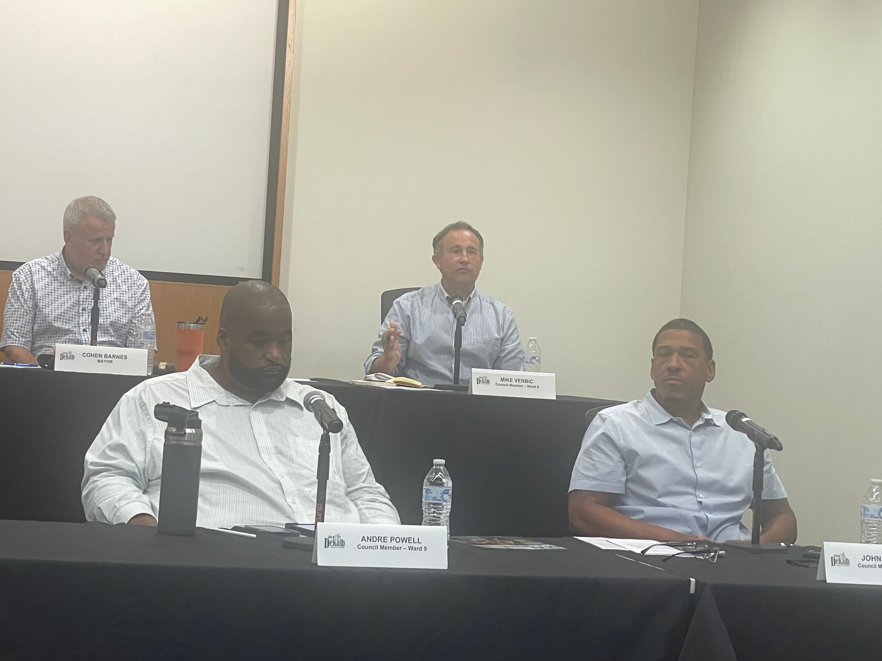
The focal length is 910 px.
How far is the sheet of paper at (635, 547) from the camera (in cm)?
175.5
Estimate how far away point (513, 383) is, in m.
3.312
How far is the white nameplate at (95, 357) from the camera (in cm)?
295.1
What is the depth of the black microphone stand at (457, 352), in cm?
352.7
